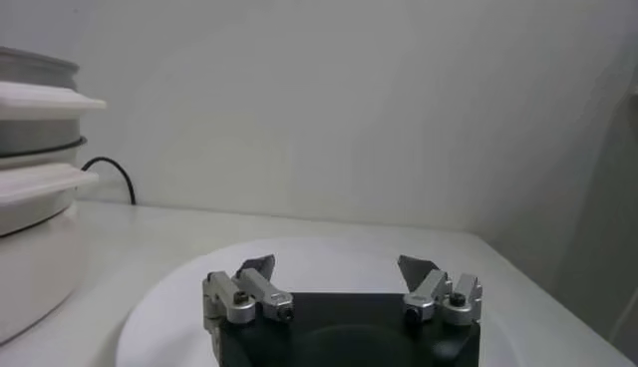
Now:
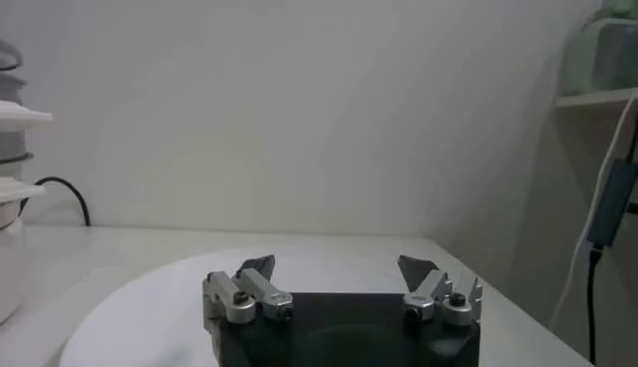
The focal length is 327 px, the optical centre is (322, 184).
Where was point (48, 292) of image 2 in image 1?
[101, 272]
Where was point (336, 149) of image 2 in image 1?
[380, 136]
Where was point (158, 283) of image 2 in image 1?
[203, 272]
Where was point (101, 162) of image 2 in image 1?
[146, 143]
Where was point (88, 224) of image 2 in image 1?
[134, 203]
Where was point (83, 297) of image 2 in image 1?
[132, 280]
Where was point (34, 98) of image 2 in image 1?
[85, 79]
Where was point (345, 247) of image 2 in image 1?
[386, 239]
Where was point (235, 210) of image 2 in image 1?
[274, 196]
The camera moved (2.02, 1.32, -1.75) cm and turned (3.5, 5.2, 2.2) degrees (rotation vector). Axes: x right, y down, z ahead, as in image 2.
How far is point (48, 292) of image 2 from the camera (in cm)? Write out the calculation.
Same point in image 1: (101, 272)
Lens distortion: small
Corrected for the turn = (101, 272) rotated by (-3.5, -5.2, -2.2) degrees = (54, 311)
Parallax in y = 311 - 292 = 19 px
Pixels from centre = 311 - 184 = 127 px
Depth = (focal length × move down - pixels from centre × move ahead) / parallax = (327 × 1.32 - 127 × (-1.75)) / 19 = (431.64 - (-222.25)) / 19 = 653.89 / 19 = 34.4 cm
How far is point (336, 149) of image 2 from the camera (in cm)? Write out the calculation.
Same point in image 1: (380, 136)
Lens distortion: small
Corrected for the turn = (380, 136) rotated by (-3.5, -5.2, -2.2) degrees = (348, 155)
Parallax in x = 348 - 336 = 12 px
Pixels from centre = 348 - 322 = 26 px
Depth = (focal length × move right - pixels from centre × move ahead) / parallax = (327 × 2.02 - 26 × (-1.75)) / 12 = (660.54 - (-45.5)) / 12 = 706.04 / 12 = 58.8 cm
